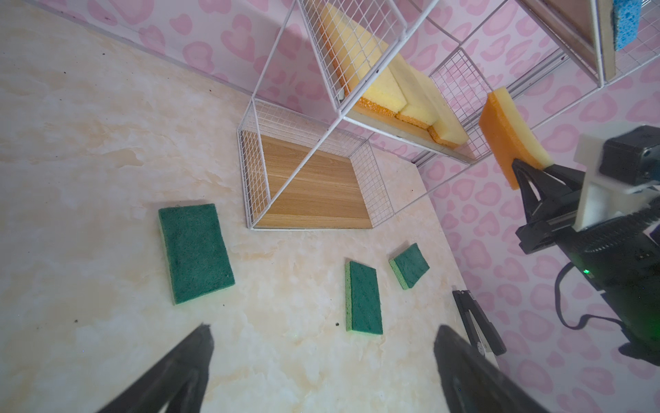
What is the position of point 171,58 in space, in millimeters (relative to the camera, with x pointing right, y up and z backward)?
(-292, 270, -452)

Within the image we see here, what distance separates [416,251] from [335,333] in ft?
1.034

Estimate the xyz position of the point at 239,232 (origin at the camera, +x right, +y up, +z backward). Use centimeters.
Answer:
(-12.9, -3.8, -36.5)

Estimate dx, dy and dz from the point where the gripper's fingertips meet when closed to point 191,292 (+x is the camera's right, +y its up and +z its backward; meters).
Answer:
(-0.153, -0.045, -0.182)

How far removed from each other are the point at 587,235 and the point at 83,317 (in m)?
0.509

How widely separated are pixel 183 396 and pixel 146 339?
0.235 meters

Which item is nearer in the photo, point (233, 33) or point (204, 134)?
point (204, 134)

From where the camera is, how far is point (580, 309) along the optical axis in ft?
1.845

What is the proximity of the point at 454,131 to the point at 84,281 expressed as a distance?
45.3cm

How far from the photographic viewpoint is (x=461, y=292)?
0.636 meters

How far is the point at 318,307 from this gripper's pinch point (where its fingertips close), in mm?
312

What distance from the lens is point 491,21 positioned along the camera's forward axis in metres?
0.528

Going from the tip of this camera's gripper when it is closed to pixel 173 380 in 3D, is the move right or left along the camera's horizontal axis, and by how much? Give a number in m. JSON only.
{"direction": "left", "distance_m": 0.044}

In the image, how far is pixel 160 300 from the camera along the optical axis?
27.2 cm

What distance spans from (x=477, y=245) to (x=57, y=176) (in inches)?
37.69

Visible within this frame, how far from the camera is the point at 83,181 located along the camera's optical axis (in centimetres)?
27.9

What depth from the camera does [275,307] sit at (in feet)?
1.135

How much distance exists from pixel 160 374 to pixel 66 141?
368 mm

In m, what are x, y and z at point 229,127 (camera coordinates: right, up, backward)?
(-0.176, 0.142, -0.445)

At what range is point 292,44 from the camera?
0.486 m

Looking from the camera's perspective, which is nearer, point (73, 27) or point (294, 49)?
point (73, 27)

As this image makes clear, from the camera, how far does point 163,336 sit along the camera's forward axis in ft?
0.851

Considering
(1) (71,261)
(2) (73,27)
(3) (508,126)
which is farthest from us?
(2) (73,27)

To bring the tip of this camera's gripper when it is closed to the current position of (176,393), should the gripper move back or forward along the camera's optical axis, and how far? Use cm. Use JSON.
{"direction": "back", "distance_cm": 2.1}

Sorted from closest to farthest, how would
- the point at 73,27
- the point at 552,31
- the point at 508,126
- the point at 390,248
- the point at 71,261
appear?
the point at 71,261 < the point at 508,126 < the point at 552,31 < the point at 73,27 < the point at 390,248

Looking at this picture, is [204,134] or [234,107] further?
[234,107]

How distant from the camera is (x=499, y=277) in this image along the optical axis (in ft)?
2.276
